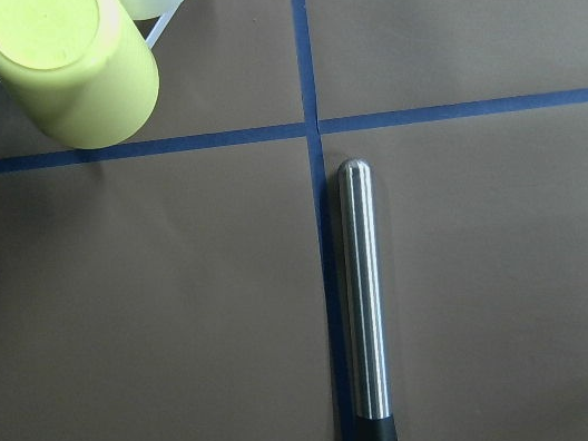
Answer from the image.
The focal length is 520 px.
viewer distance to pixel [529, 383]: 372 mm
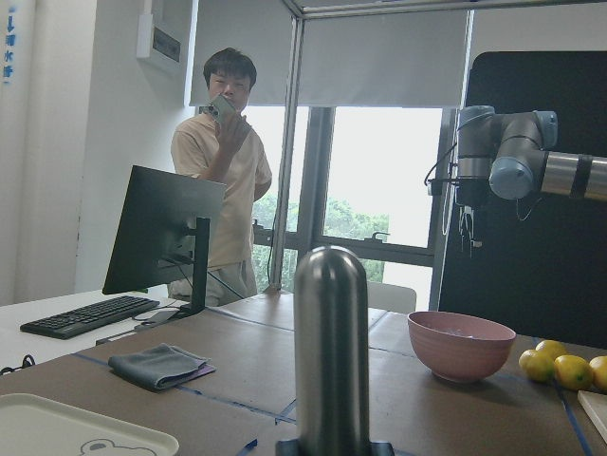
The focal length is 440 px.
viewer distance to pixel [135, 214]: 1062 mm
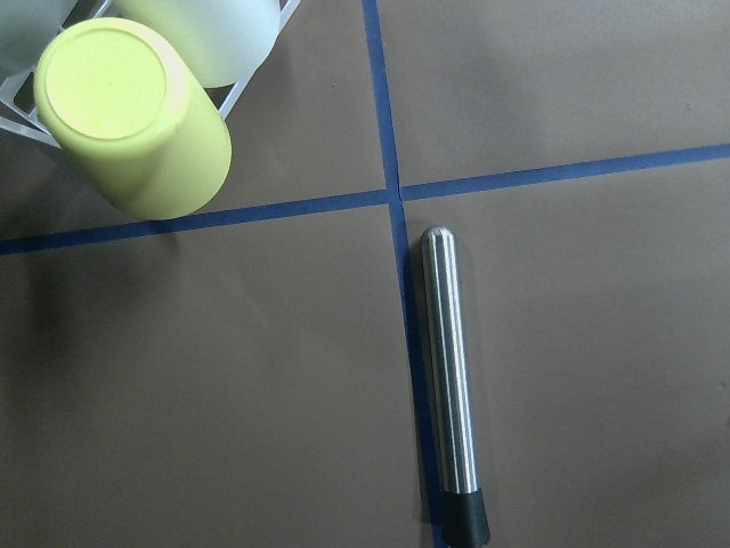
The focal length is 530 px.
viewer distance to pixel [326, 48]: 355 mm
